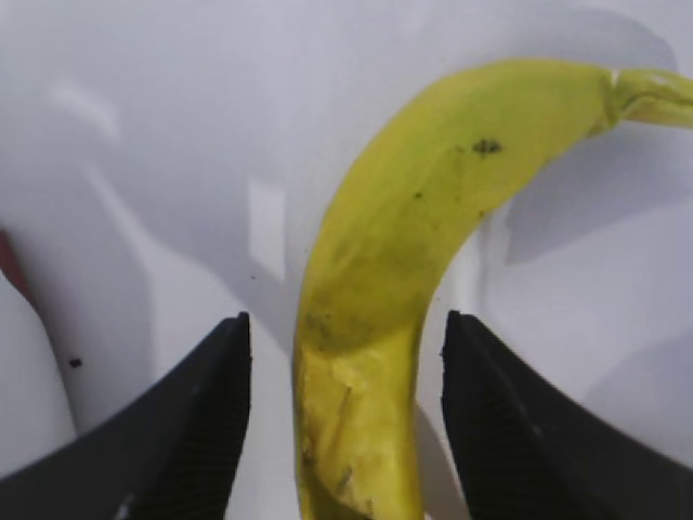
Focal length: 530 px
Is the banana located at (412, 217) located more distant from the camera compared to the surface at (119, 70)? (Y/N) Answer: N
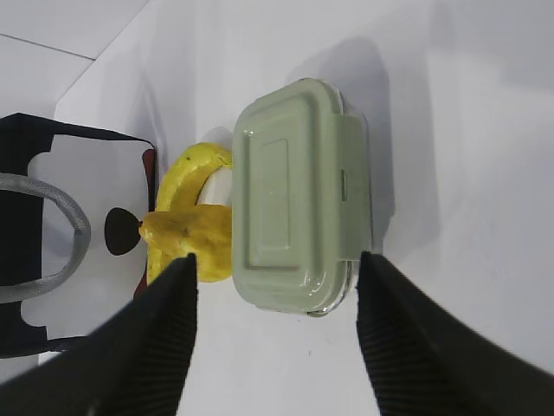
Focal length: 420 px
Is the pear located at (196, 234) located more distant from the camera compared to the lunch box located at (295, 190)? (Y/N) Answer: Y
